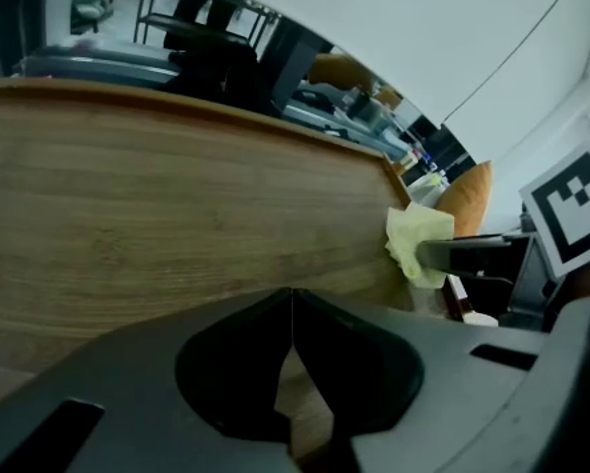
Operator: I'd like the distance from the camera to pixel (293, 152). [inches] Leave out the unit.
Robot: 7.7
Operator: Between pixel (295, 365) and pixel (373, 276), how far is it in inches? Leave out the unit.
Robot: 4.2
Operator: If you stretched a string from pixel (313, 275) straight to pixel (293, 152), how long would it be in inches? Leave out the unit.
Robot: 4.9
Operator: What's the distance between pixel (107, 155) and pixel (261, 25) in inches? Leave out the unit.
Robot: 48.9
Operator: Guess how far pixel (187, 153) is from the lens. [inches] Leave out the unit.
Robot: 5.2
